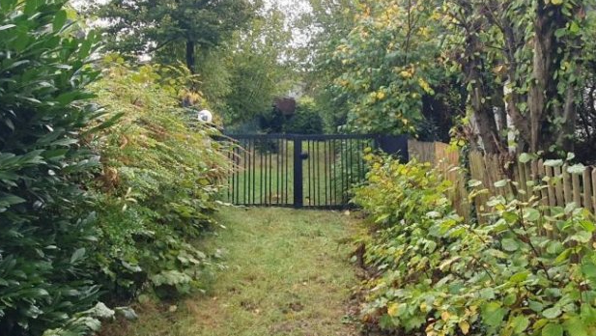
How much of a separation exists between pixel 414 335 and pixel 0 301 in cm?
246

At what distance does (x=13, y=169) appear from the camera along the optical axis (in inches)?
79.9

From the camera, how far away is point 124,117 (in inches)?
136

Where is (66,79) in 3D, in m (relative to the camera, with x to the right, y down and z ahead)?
(-1.11, -0.43, 2.32)

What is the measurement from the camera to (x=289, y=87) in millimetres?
19209

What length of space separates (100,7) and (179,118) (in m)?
9.62

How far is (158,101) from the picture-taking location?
442cm

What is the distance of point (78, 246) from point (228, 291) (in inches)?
72.5

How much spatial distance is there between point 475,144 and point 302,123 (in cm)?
1453

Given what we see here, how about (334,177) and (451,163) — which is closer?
(451,163)

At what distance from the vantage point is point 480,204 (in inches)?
162

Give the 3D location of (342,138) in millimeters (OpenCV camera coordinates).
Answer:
(765, -505, 8161)

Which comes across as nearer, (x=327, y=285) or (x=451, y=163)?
(x=327, y=285)

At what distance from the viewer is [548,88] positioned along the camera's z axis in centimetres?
374

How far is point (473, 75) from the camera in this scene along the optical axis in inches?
183

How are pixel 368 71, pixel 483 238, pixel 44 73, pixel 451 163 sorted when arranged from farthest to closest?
pixel 368 71, pixel 451 163, pixel 483 238, pixel 44 73

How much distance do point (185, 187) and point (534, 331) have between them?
10.7ft

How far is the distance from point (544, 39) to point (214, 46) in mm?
11368

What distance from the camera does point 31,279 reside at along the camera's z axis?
2.07m

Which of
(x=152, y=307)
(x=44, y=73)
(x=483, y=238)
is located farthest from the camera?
(x=152, y=307)

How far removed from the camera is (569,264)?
7.86 ft

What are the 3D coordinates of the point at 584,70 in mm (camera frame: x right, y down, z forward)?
(3023, -1032, 4945)
